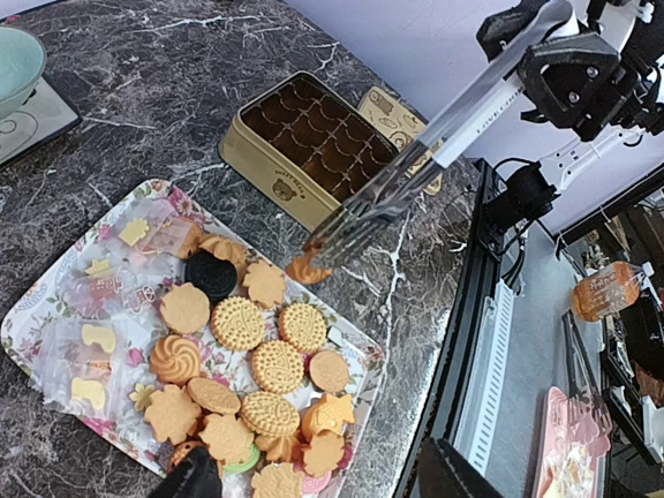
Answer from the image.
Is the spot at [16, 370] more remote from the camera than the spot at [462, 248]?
No
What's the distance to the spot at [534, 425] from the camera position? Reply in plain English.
I'd say 50.4 cm.
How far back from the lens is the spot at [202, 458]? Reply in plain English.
Looks like 7.8 cm.
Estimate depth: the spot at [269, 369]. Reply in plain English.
31.7 cm or so.
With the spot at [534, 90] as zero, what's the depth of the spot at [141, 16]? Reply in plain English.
It's 27.1 cm deeper.
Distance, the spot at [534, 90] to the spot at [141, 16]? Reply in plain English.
It's about 53.5 cm.
